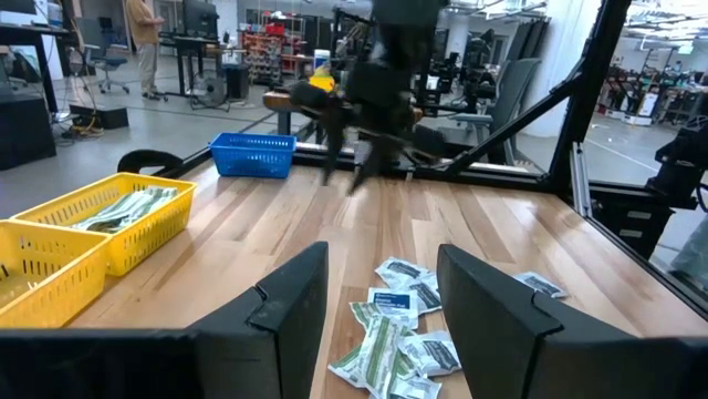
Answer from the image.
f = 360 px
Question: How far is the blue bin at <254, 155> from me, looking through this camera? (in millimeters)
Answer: It's 659 mm away.

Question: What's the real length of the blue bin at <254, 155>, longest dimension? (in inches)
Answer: Maybe 5.5 in.

